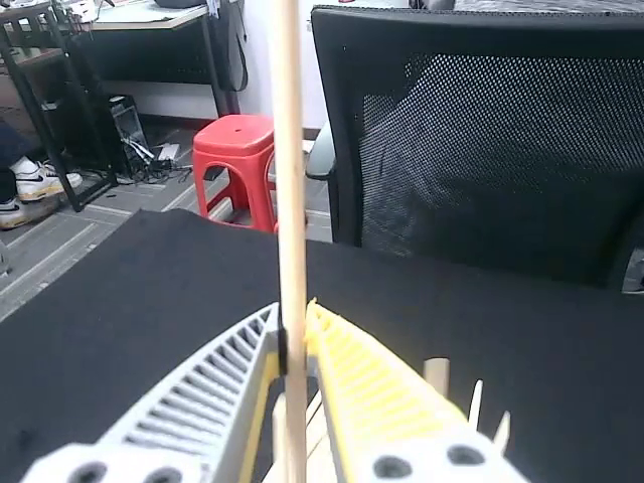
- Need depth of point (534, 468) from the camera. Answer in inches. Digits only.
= 12.0
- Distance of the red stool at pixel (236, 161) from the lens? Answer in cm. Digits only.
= 135.7
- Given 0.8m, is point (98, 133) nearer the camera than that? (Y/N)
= N
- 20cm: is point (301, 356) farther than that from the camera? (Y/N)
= N
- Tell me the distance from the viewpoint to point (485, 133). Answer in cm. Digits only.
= 48.7
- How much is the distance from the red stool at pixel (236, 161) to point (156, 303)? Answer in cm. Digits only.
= 94.6
